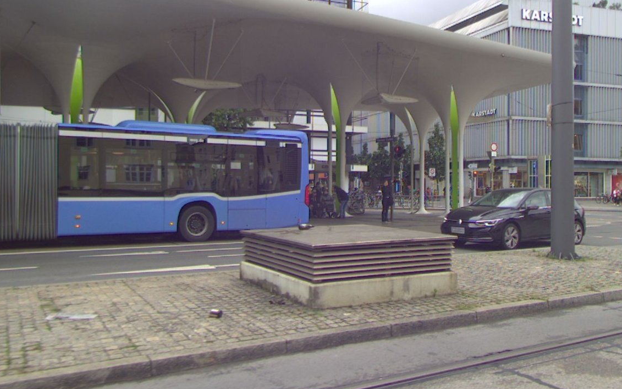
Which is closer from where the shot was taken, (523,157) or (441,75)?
(441,75)

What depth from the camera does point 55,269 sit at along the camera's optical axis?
28.0 ft

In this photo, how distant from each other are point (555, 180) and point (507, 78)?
1636 cm

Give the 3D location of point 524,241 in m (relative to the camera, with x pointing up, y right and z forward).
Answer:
(-1.08, 5.15, 12.95)

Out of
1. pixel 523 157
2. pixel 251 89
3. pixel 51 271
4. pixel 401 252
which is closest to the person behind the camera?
pixel 401 252

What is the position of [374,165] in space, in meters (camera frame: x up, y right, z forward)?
(3.78, 8.62, 72.89)

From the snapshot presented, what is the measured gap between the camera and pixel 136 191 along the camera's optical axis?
538 inches

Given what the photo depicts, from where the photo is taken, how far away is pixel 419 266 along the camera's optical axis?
21.3ft

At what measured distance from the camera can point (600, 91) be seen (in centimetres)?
5952

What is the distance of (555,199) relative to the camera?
10126 mm

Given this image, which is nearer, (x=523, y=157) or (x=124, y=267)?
(x=124, y=267)

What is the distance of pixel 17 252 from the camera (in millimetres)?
10644

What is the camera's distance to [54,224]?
12767mm

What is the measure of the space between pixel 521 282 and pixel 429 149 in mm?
54412

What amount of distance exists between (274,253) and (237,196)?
865 centimetres

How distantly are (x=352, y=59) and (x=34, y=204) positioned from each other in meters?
15.3

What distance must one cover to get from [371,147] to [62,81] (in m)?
57.1

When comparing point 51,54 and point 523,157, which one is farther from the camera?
point 523,157

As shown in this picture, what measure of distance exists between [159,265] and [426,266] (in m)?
4.74

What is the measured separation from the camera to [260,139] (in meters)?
15.3

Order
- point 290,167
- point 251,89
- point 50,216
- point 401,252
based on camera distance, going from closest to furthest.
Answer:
point 401,252
point 50,216
point 290,167
point 251,89

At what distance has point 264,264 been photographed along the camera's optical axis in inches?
263

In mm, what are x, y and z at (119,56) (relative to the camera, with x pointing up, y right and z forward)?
(4655, -6711, 19023)
